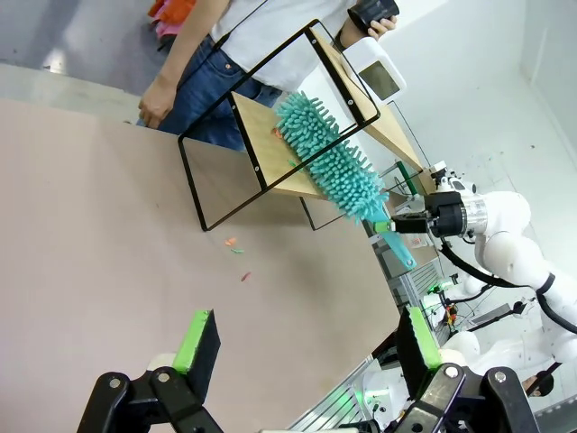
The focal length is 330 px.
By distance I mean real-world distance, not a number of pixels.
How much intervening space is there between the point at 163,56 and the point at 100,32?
524 millimetres

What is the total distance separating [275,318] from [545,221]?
335.8 centimetres

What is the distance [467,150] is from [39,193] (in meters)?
3.760

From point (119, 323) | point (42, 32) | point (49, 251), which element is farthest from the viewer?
point (42, 32)

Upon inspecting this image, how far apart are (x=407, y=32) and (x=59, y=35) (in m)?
2.361

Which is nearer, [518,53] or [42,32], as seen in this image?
[42,32]

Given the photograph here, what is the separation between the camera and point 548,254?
2.595 metres

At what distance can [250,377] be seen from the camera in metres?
0.501

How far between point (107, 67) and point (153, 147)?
1.475 metres

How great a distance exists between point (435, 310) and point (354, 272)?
4.105ft

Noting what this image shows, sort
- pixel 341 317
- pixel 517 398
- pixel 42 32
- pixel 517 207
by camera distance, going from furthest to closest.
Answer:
pixel 42 32, pixel 341 317, pixel 517 207, pixel 517 398

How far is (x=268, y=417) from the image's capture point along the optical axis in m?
0.484

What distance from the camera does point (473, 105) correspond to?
315.1 cm

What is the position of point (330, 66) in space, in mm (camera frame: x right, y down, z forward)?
(61, -227, 440)

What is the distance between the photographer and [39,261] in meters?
0.317

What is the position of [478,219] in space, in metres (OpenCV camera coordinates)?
(0.380, -0.003, 0.579)

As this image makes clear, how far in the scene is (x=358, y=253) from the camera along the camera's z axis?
1.079 metres

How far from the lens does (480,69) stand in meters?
2.732

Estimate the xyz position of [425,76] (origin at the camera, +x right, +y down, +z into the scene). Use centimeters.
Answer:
(127.2, -135.0, 265.6)

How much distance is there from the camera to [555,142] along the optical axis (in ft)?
8.419

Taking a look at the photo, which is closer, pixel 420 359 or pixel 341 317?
pixel 420 359

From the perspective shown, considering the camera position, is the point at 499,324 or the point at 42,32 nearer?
the point at 42,32

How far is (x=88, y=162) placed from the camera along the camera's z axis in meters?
0.433
